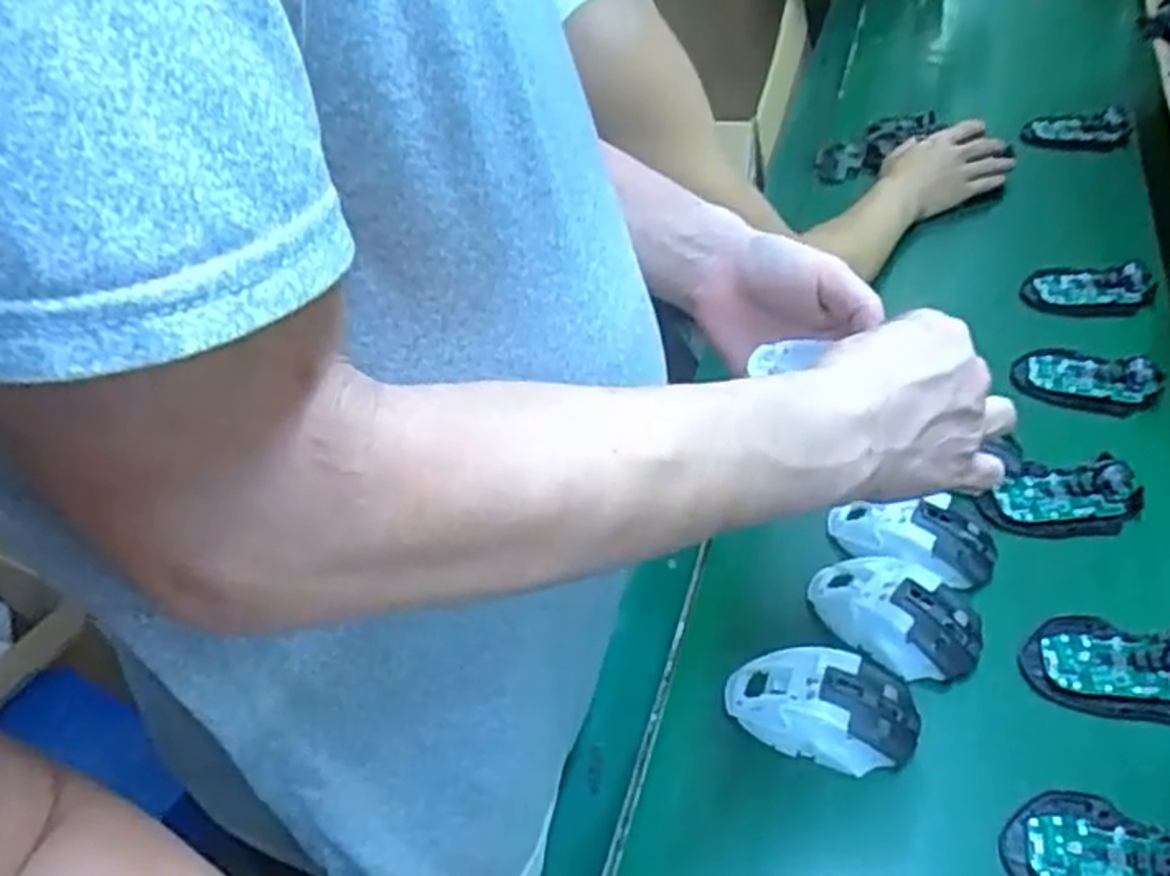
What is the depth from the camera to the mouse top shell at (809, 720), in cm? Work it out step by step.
Edge pixels: (729, 676), (918, 737)
Real size parallel to the image plane ≈ 12.2 cm
Size in pixels = sqrt((918 - 729)^2 + (737 - 676)^2) = 199 px
Focal length ≈ 960 px
Depth = focal length * real size / size in pixels = 960 * 12.2 / 199 = 58.9 cm
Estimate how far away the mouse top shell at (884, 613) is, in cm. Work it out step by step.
Edge pixels: (819, 571), (976, 668)
Real size parallel to the image plane ≈ 12.3 cm
Size in pixels = sqrt((976 - 819)^2 + (668 - 571)^2) = 185 px
Depth = focal length * real size / size in pixels = 960 * 12.3 / 185 = 63.8 cm
